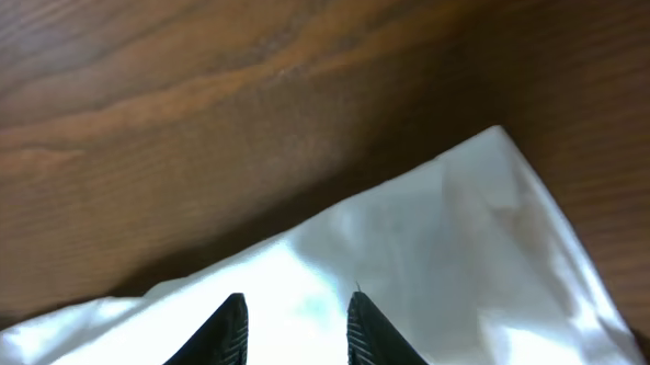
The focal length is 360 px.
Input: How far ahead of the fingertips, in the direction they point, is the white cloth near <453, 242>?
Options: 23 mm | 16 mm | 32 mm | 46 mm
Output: 46 mm
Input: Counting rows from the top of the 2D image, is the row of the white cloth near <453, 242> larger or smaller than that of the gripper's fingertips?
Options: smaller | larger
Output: smaller
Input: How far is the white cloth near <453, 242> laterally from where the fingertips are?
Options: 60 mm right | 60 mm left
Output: 60 mm right
